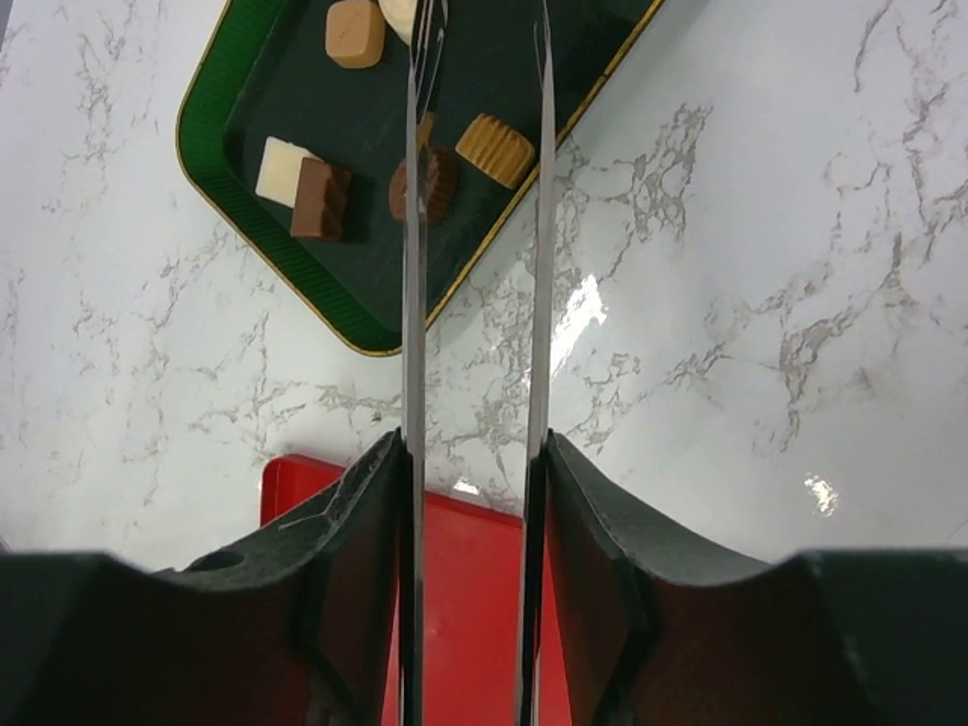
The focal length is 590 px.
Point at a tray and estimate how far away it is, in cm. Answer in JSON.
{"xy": [250, 94], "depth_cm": 30.4}
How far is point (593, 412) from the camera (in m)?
0.241
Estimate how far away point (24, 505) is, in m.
0.431
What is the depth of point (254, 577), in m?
0.063
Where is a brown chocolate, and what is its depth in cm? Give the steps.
Pixel: (324, 182)
Edge pixels: (315, 238), (327, 163)
Apparent size = √((327 - 315)² + (238 - 163)²) = 76 px
Physical size ≈ 3.3 cm
Depth = focal length × physical size / apparent size = 590 × 3.3 / 76 = 25.6 cm
